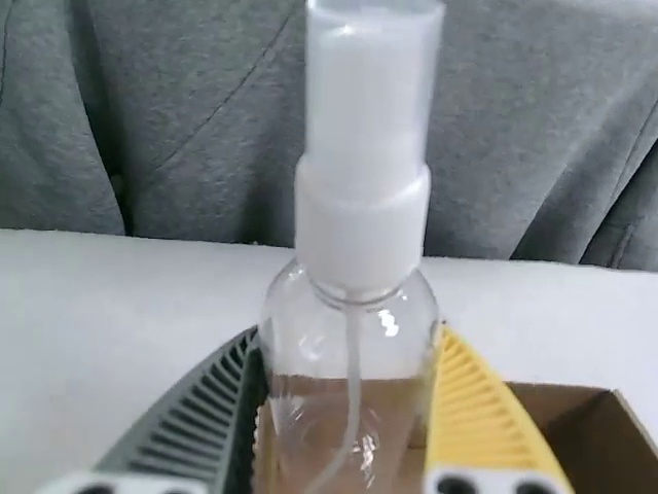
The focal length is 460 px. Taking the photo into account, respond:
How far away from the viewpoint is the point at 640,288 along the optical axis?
372 mm

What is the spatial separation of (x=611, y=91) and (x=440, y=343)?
290 millimetres

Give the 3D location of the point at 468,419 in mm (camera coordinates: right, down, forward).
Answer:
(28, 34, 94)

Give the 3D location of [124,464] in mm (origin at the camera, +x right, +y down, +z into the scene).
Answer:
(-35, 37, 80)

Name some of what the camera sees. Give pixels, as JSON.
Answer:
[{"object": "clear bottle", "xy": [351, 400]}]

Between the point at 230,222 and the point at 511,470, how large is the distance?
1.018 ft

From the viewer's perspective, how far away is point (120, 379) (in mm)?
233

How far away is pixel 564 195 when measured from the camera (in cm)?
37.5

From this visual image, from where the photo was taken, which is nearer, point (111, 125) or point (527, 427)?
point (527, 427)

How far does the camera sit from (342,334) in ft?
0.324

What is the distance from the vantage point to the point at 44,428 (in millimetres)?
207

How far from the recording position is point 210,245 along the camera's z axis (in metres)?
0.330

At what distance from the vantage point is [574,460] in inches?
8.97

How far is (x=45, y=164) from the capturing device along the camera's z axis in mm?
321

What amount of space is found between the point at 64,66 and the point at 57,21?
0.085 feet

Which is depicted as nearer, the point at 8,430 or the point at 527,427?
the point at 527,427

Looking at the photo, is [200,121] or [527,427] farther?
[200,121]

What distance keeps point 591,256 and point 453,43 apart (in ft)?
0.810
